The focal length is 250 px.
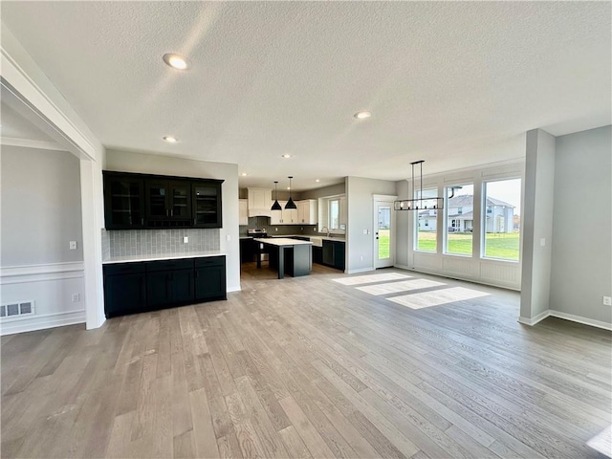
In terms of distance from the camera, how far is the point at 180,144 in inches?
154

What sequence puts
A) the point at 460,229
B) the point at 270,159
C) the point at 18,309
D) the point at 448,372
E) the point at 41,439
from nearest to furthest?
the point at 41,439 → the point at 448,372 → the point at 18,309 → the point at 270,159 → the point at 460,229

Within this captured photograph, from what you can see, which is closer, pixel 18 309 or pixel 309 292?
pixel 18 309

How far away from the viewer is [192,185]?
4582mm

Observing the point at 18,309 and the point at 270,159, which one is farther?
the point at 270,159

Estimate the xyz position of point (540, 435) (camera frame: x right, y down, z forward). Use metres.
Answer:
(1.60, 1.40, 1.69)

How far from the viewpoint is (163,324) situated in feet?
11.6

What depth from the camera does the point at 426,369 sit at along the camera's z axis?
2.45 m

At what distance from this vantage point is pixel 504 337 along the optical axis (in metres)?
3.12

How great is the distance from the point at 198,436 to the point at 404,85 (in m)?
3.19

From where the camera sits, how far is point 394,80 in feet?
7.05

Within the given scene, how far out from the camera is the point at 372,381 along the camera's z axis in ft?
7.48

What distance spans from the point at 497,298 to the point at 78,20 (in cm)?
640

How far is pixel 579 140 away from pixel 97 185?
6.91 meters

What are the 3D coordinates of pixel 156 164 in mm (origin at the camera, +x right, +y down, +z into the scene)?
(-2701, -1165, 4480)

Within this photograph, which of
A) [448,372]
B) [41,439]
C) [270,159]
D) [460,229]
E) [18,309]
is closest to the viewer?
[41,439]

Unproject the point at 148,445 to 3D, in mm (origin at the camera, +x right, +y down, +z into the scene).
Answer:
(-1028, 1409, 1622)

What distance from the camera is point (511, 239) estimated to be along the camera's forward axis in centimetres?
529

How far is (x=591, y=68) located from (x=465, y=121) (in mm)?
1121

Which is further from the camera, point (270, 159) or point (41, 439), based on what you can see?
point (270, 159)

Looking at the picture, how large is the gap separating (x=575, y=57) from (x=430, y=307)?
3.48 meters

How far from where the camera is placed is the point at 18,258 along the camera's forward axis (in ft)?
10.9

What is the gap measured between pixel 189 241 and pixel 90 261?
1583 millimetres
